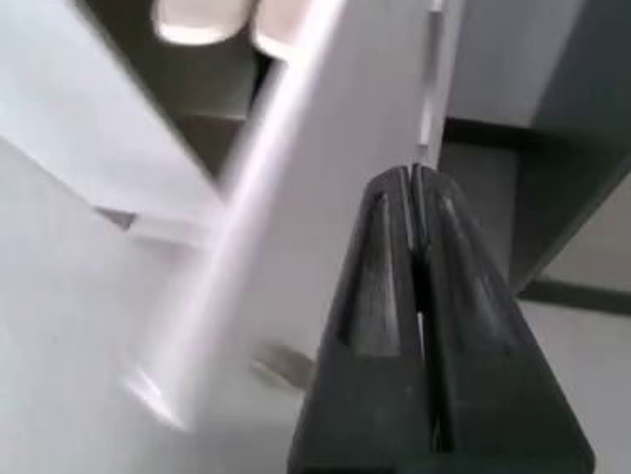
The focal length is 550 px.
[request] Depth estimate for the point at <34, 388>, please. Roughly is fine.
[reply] 102 centimetres
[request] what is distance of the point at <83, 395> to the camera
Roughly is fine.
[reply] 101 centimetres
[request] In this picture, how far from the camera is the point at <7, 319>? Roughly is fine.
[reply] 106 centimetres
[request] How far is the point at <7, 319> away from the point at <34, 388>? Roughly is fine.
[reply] 14 centimetres
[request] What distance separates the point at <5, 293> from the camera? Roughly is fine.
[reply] 108 centimetres
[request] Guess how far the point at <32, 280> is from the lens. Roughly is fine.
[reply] 108 centimetres
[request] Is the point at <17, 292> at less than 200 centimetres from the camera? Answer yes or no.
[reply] Yes
